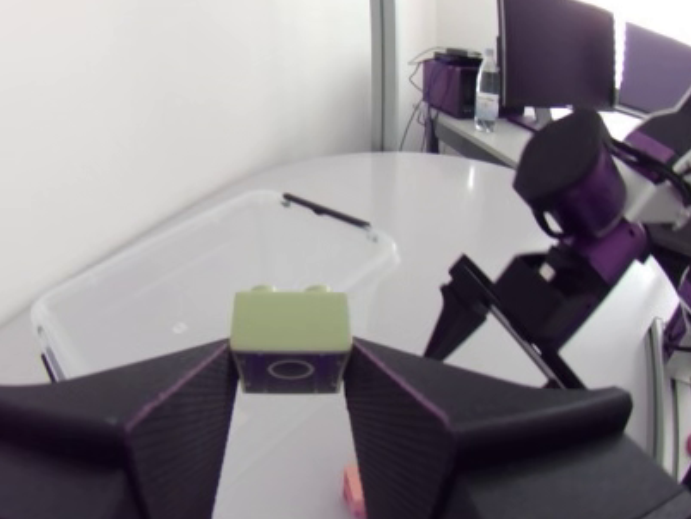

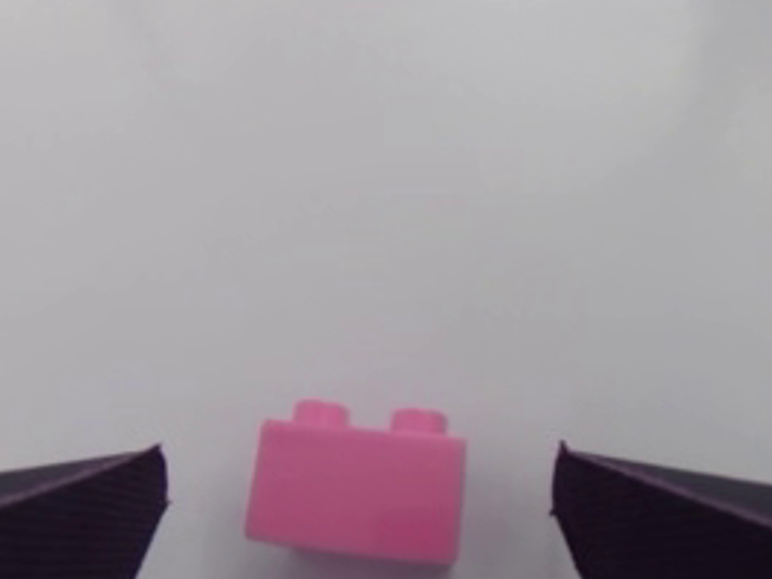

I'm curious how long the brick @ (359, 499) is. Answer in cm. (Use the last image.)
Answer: 3.1
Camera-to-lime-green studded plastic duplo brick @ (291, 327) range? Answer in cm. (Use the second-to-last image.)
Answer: 9.3
